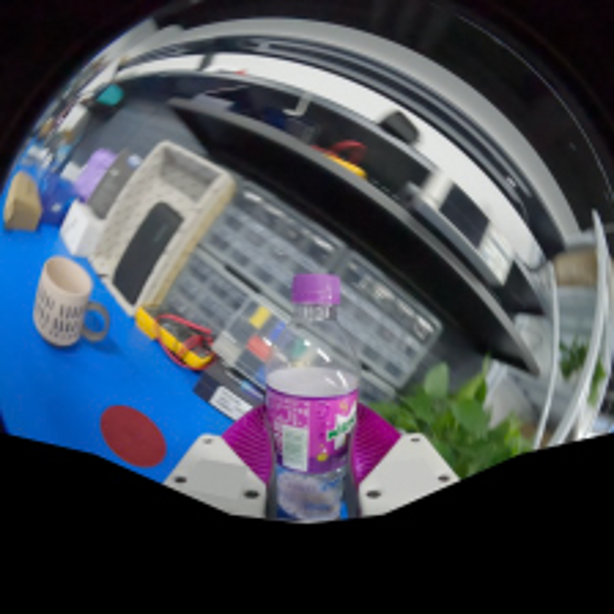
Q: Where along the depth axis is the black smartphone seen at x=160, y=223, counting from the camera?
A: 387 mm
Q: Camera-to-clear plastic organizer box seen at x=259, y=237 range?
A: 486 mm
